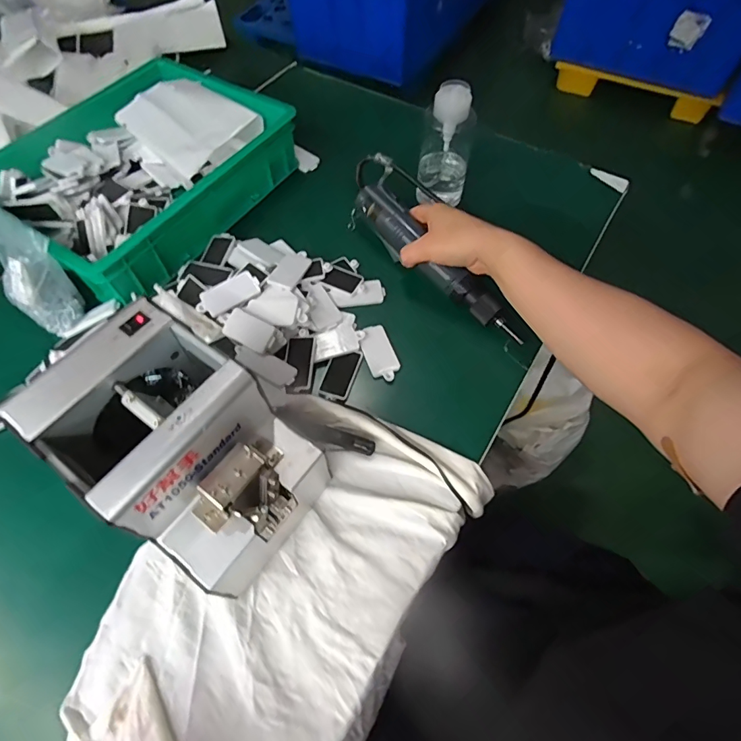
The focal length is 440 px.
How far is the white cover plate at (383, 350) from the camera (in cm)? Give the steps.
Edge pixels: (367, 327), (391, 382)
Actual size parallel to the image plane: about 6.6 cm
Size in the image = sqrt((391 - 367)^2 + (382 - 327)^2) = 60 px
Distance from the camera = focal length * actual size / size in the image = 440 * 6.6 / 60 = 48.4 cm
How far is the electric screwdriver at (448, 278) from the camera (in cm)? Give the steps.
Edge pixels: (361, 188), (519, 344)
Actual size parallel to the image plane: about 25.5 cm
Size in the image = sqrt((519 - 361)^2 + (344 - 188)^2) = 222 px
Distance from the camera = focal length * actual size / size in the image = 440 * 25.5 / 222 = 50.5 cm
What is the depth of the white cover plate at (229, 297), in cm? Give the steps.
Edge pixels: (201, 308), (257, 280)
Actual size parallel to the image plane: about 7.1 cm
Size in the image = sqrt((257 - 201)^2 + (308 - 280)^2) = 63 px
Distance from the camera = focal length * actual size / size in the image = 440 * 7.1 / 63 = 49.6 cm
